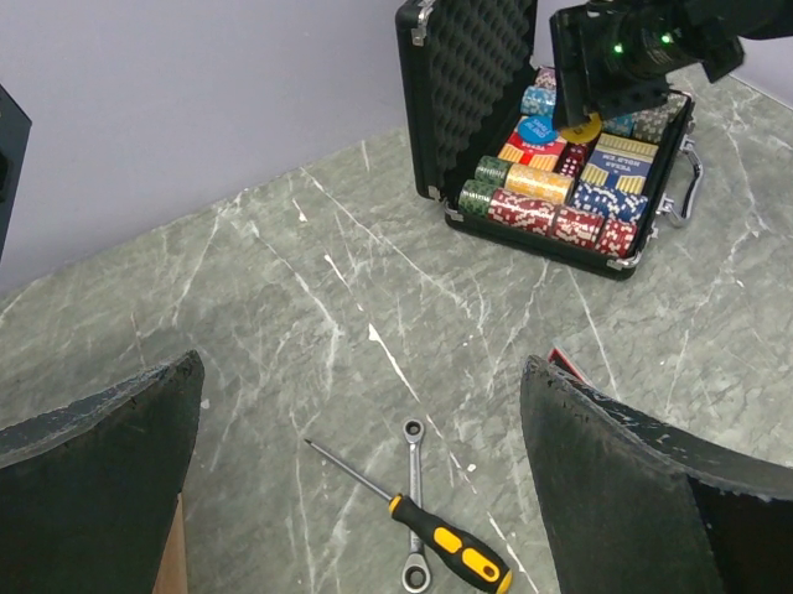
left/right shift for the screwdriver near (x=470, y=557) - Right by 7 centimetres.
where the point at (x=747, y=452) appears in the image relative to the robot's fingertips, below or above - Below.
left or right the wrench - Right.
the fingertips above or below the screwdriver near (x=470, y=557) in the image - Above.
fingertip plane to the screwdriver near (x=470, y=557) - 2 centimetres.
